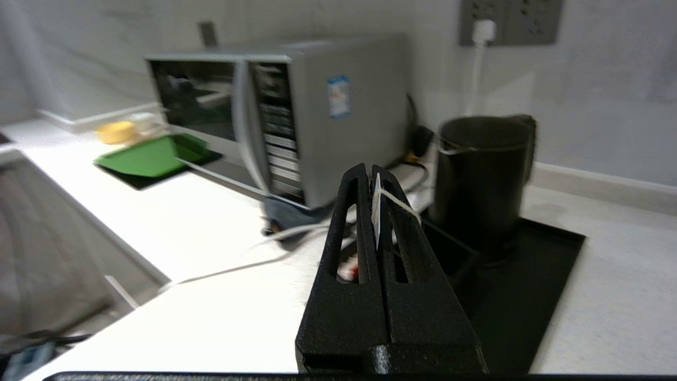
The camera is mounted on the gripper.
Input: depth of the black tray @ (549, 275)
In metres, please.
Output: 0.455m
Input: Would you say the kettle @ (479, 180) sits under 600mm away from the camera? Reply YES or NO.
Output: YES
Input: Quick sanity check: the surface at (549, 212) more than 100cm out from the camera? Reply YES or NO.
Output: NO
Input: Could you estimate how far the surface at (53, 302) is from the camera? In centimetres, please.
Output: 145.8cm
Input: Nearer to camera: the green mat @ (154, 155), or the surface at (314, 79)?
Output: The surface at (314, 79)
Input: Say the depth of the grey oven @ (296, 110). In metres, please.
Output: 0.517m
